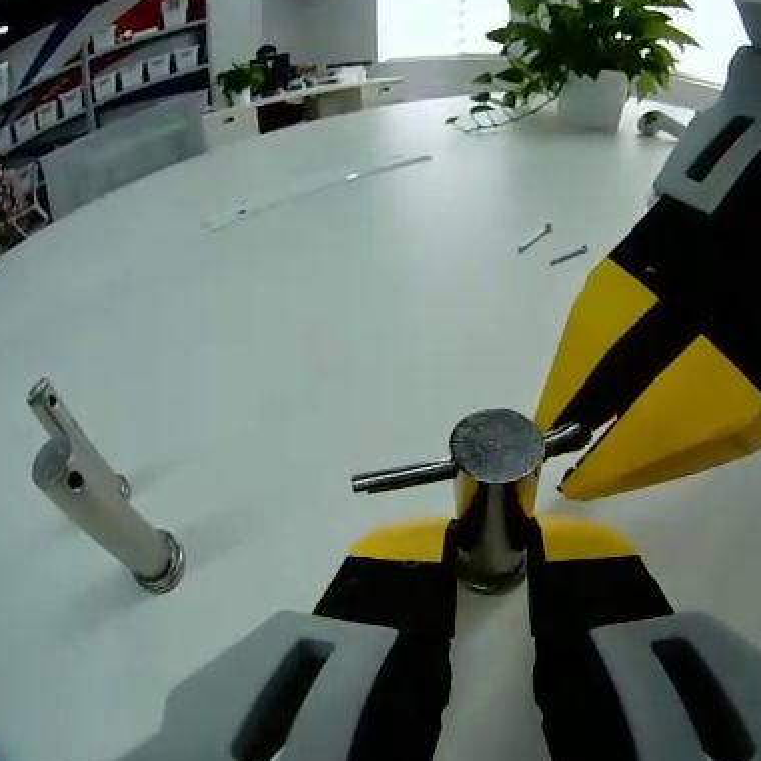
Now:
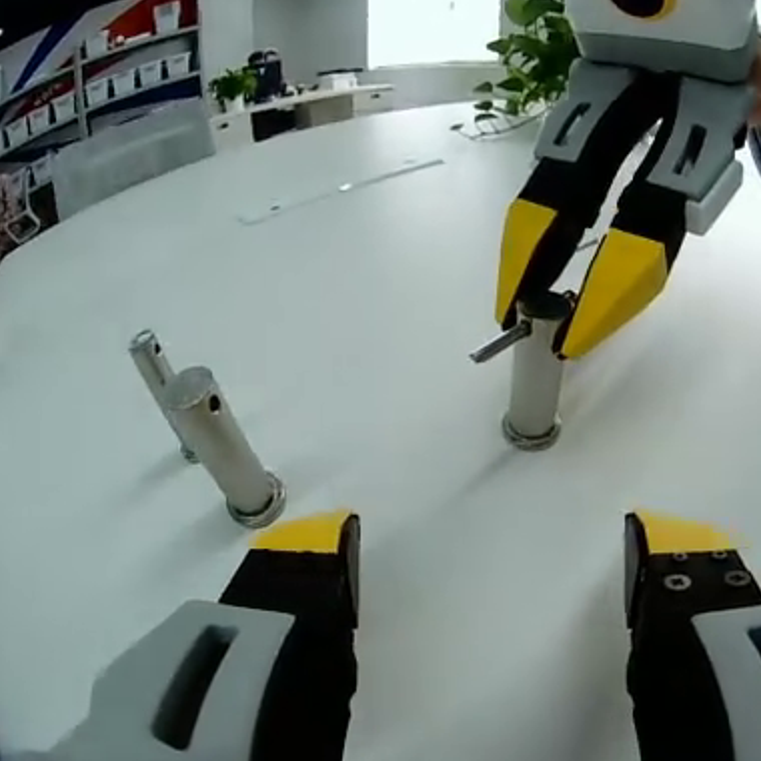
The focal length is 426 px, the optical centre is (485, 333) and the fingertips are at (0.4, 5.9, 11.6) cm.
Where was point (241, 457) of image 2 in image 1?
[124, 526]
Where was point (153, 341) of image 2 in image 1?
[48, 391]
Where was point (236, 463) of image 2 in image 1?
[121, 531]
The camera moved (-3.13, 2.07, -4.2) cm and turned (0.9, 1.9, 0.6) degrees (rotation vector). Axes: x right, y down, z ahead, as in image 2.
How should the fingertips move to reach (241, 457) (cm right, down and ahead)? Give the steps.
In image 1: (124, 526)
Lens distortion: too large to triangulate
Depth ~ 12.2 cm
Right of the camera ~ -8.2 cm
Down from the camera ~ 4.2 cm
Offset = (right, down, depth) - fingertips = (-8.2, 4.2, 12.2) - (0.4, 5.9, 11.6) = (-8.6, -1.7, 0.6) cm
Between the fingers? no
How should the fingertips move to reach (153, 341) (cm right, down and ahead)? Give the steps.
In image 1: (48, 391)
Lens distortion: too large to triangulate
Depth ~ 12.6 cm
Right of the camera ~ -12.7 cm
Down from the camera ~ 0.3 cm
Offset = (right, down, depth) - fingertips = (-12.7, 0.3, 12.6) - (0.4, 5.9, 11.6) = (-13.1, -5.6, 1.0) cm
Between the fingers? no
